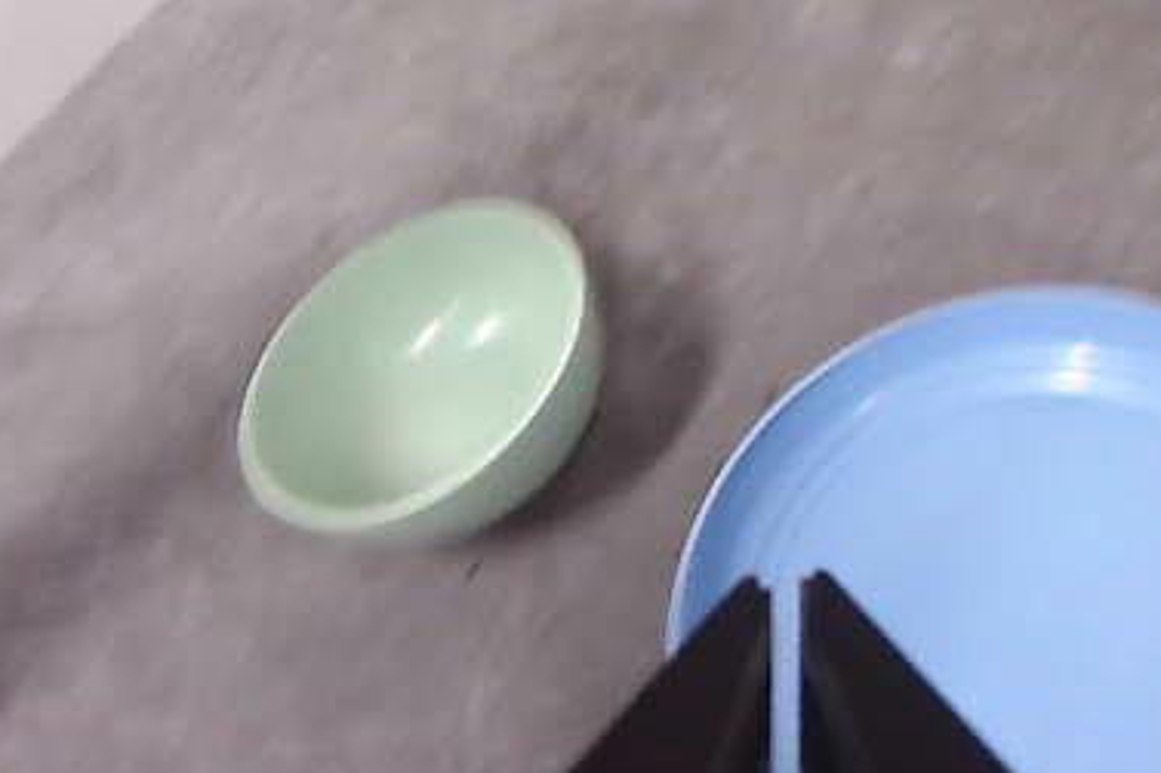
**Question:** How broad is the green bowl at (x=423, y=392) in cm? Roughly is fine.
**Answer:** 13

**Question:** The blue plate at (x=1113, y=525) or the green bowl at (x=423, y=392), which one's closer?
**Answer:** blue plate

